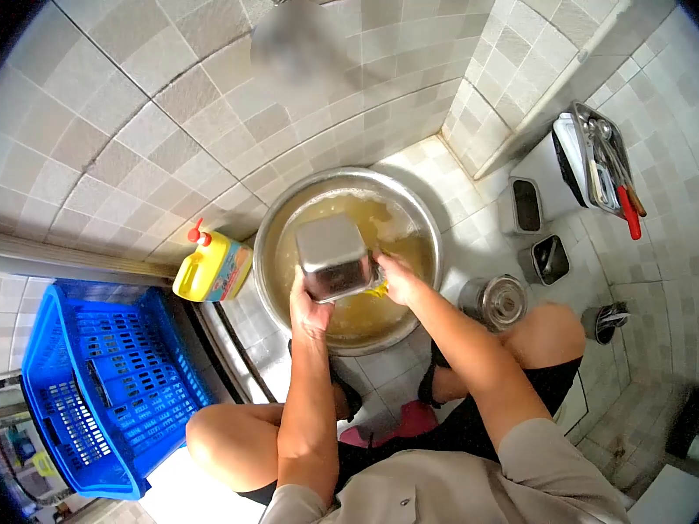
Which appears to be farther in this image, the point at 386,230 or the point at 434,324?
the point at 386,230

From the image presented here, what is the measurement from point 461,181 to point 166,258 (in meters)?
0.89

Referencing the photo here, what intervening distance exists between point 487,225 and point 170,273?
96.5 cm

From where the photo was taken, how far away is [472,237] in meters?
0.75

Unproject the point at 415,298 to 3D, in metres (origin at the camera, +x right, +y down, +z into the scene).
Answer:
(0.116, 0.063, 0.461)

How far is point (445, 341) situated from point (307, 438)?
0.27 meters

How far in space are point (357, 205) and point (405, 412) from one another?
0.63 metres

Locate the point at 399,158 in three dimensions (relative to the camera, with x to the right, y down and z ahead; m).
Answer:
(0.155, -0.327, 0.794)

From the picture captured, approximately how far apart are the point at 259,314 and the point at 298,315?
13.28 inches

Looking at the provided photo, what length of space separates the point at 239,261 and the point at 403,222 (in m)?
0.45

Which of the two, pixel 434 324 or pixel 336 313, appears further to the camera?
pixel 336 313

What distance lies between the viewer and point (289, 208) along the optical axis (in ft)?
2.35

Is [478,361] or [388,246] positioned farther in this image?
[388,246]

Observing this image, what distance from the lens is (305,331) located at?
0.48 m

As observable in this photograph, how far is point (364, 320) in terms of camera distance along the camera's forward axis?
2.238ft

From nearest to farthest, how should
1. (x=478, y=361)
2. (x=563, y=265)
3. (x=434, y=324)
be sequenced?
1. (x=478, y=361)
2. (x=434, y=324)
3. (x=563, y=265)

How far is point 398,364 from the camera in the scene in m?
0.73

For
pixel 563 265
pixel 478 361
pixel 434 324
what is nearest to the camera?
pixel 478 361

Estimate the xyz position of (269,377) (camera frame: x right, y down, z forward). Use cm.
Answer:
(-25.1, 35.4, 75.4)

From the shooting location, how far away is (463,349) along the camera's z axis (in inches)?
14.10

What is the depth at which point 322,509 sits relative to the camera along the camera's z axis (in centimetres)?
24.3

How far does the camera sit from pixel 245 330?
29.91 inches

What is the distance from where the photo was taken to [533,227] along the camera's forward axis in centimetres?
62.6
